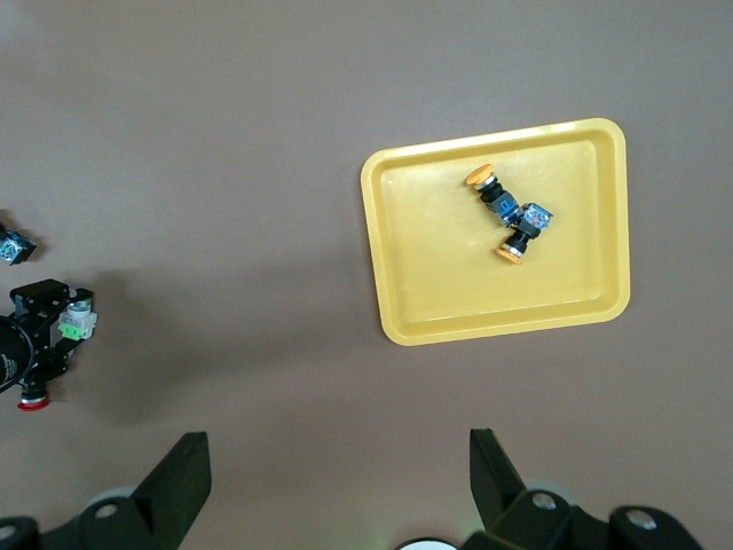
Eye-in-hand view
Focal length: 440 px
**The point at (217,213) is how far from the camera? Use m.**
0.613

**How far is the point at (486,158) from me, looking through this camera? Use m.**
0.582

**Looking at this photo, what's the depth of the point at (192,209)? Use m.**
0.613

**What is the depth value of the point at (294,457)? Use m.**
0.685

**How far into the scene is the point at (605,88), counting from the camera? Use m.**
0.556

**Guess how far the point at (536,259) is from the lens. Use m.**
0.605

**Next, the distance between the point at (217,213) and the point at (294,457). Use m.**
0.387

